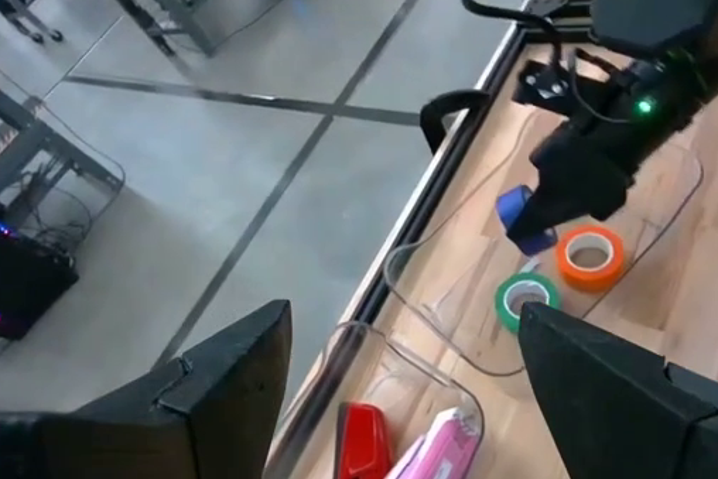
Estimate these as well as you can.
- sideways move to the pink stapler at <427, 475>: Right 0.037 metres
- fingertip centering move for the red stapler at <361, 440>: Left 0.016 metres / down 0.255 metres
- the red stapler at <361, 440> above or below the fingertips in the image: Below
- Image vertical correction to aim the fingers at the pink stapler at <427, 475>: Down
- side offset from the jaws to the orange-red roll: Right 0.202 metres
